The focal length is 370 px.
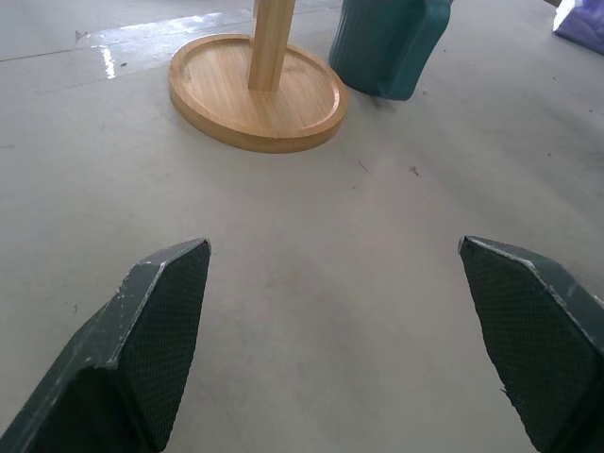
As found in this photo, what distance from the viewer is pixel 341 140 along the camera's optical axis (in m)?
0.254

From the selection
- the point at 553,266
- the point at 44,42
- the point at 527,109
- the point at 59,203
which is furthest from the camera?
the point at 527,109

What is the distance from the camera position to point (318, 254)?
185 millimetres

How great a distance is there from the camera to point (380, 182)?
23.3 centimetres

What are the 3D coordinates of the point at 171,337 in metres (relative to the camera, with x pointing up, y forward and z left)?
(-0.022, 0.073, 0.026)

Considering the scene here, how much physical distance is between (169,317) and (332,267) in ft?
0.380

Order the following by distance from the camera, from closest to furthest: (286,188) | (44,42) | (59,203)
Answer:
(59,203)
(286,188)
(44,42)

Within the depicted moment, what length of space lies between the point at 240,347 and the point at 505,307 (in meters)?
0.099

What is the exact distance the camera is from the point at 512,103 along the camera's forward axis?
34.1 cm

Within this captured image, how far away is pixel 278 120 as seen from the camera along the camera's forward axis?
238 millimetres

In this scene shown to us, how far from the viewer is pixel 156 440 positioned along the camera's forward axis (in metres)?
0.065

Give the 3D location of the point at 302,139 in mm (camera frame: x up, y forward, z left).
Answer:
(56, 233, 0)

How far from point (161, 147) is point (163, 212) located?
0.050 meters

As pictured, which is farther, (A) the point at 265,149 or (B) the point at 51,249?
(A) the point at 265,149

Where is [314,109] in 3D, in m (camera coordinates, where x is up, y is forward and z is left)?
(0.082, 0.256, -0.009)

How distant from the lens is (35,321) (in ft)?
0.446

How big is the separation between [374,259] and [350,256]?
13 millimetres

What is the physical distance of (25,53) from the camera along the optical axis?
0.239m

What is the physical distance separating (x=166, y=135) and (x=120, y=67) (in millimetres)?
78

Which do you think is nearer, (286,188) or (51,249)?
(51,249)

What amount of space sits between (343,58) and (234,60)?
0.084m

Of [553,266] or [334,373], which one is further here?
[334,373]

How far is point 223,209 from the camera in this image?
0.627ft
